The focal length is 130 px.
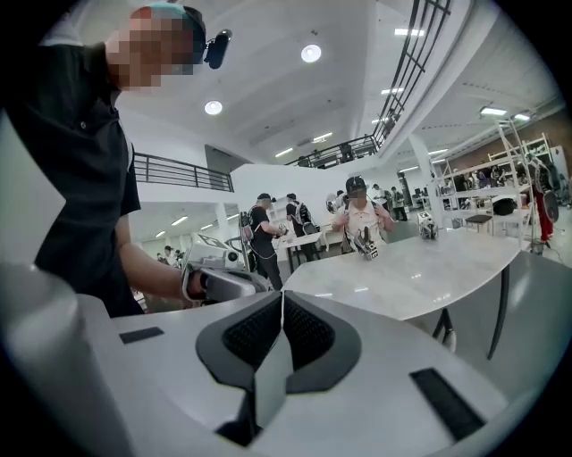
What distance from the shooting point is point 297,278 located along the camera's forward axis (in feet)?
2.625

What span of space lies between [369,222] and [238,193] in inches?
181.13

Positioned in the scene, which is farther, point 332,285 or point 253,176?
point 253,176

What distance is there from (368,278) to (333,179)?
12.315 feet

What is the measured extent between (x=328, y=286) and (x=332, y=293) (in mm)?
64

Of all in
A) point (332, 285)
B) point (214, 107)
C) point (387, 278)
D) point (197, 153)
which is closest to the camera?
point (387, 278)

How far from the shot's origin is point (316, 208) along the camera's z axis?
3.950 metres

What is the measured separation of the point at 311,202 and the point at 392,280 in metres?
3.660

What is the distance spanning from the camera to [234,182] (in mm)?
4767

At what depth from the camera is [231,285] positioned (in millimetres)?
145

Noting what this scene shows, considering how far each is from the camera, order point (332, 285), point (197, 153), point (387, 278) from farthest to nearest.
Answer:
1. point (197, 153)
2. point (332, 285)
3. point (387, 278)

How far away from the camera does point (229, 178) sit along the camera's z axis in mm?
4859

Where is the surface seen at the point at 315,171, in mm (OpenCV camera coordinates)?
(900, -1618, 3832)

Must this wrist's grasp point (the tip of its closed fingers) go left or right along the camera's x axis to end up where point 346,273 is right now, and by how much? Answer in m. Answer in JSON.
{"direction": "right", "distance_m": 0.327}

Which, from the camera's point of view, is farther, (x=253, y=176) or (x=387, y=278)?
(x=253, y=176)

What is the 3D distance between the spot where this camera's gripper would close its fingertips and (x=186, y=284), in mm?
165

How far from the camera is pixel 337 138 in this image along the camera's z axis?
697.2cm

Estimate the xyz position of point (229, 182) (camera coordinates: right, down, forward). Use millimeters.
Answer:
(-2181, -1678, 4876)

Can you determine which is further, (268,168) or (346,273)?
(268,168)

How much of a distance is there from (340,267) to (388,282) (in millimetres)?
324

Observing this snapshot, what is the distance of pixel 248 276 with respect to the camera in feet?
0.697

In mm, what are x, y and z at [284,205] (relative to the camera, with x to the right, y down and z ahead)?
(-35, -632, 4193)

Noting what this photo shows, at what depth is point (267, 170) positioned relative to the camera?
418.8cm

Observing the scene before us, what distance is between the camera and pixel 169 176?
2900 mm

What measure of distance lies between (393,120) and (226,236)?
6.166 m

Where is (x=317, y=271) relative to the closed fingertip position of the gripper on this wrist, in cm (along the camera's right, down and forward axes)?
(20.6, 23.3, 70.0)

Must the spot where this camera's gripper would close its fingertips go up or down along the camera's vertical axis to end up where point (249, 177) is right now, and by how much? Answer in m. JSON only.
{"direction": "up", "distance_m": 1.743}
